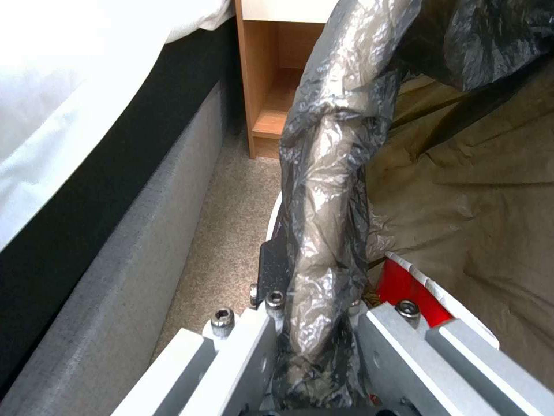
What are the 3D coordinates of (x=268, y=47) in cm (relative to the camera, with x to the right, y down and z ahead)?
(-2.1, -32.3, 73.5)

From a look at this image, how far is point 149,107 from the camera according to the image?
417 mm

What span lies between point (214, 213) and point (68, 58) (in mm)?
432

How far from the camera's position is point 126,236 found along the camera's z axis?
0.387 metres

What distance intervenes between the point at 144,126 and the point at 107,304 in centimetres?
19.2

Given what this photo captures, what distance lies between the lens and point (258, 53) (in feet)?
2.182

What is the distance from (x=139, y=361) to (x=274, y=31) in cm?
68.9

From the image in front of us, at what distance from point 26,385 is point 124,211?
0.179 m

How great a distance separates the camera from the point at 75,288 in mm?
325

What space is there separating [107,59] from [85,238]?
0.642ft

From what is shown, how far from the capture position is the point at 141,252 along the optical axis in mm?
412

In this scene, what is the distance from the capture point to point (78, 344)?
0.311 metres

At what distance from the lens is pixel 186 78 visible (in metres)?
0.504

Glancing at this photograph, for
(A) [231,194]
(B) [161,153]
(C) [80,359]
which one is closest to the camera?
(C) [80,359]

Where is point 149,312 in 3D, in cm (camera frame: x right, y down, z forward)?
(-20.3, 12.1, 44.5)

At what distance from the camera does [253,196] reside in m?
0.640

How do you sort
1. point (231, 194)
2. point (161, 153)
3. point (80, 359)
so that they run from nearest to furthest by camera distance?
point (80, 359) < point (161, 153) < point (231, 194)

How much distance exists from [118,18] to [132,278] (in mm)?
272

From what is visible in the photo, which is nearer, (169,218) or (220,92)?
(169,218)

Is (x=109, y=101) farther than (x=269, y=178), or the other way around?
(x=269, y=178)

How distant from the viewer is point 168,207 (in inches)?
18.74

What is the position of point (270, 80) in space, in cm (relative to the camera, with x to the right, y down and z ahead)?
(-1.6, -27.5, 78.6)

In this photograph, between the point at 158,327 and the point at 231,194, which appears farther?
the point at 231,194
